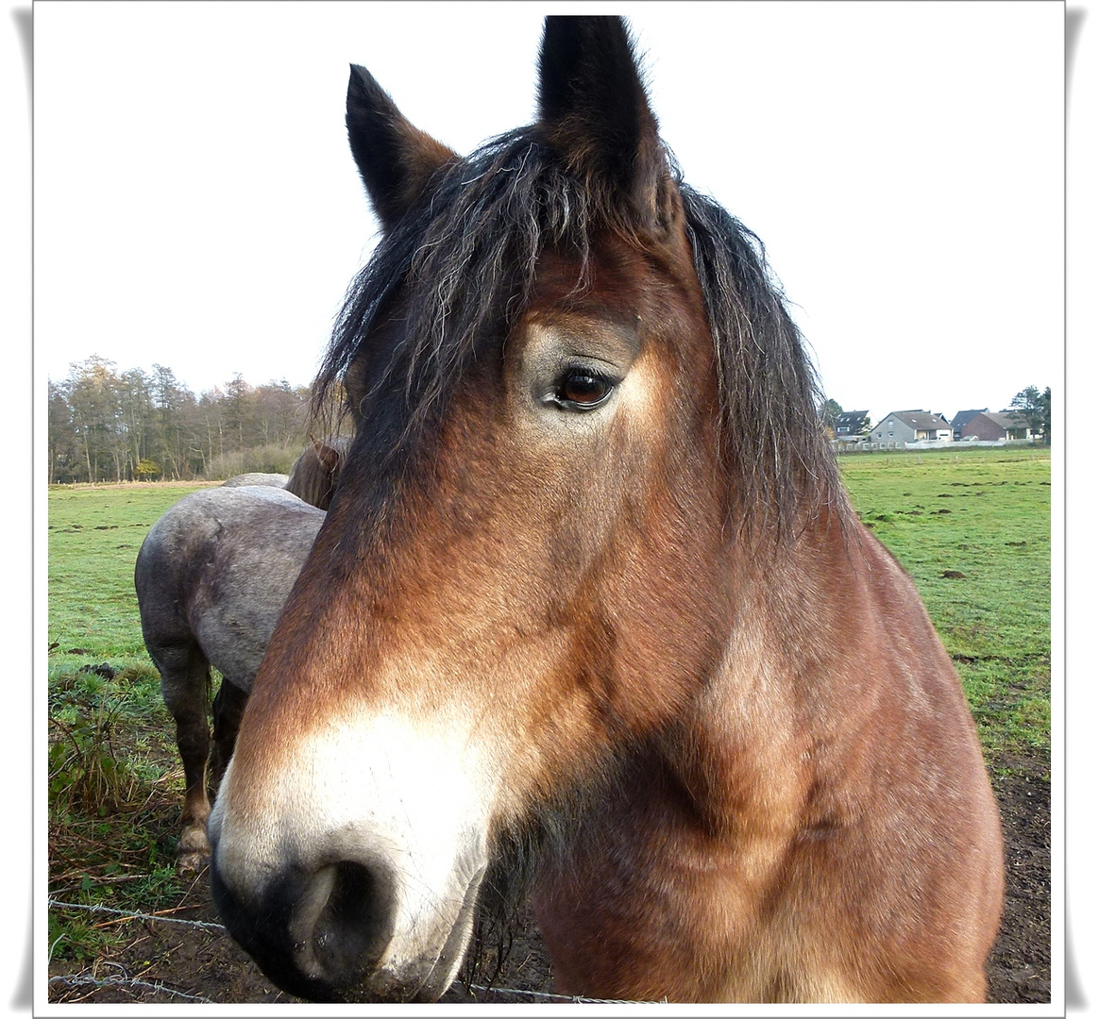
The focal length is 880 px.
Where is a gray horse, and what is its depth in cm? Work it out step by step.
Location: (216, 617)
Endpoints: (180, 867), (240, 489)
Size in the image = sqrt((240 - 180)^2 + (867 - 489)^2) = 383 px
Actual size: about 152.0 cm
Distance from the camera = focal length * actual size / size in the image = 880 * 152.0 / 383 = 349.2 cm
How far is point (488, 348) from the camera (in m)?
1.40
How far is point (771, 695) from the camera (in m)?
1.58
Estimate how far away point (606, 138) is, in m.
1.45
